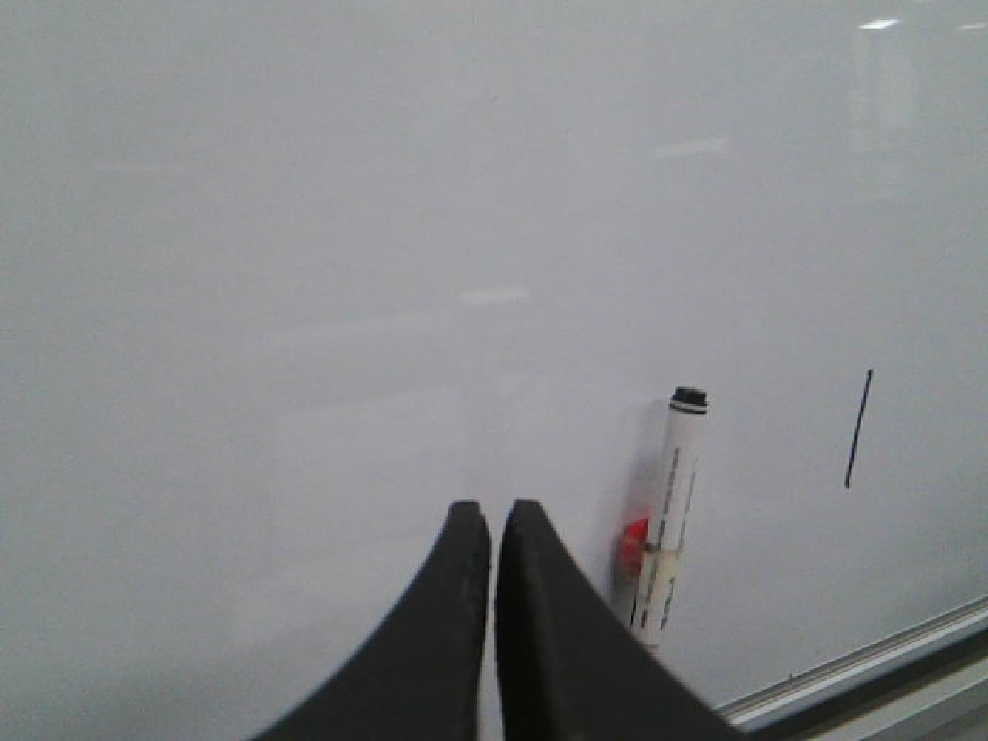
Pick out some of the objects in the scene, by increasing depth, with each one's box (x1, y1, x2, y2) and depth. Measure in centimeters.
1. whiteboard: [0, 0, 988, 739]; 25.9 cm
2. white marker: [630, 387, 707, 650]; 31.4 cm

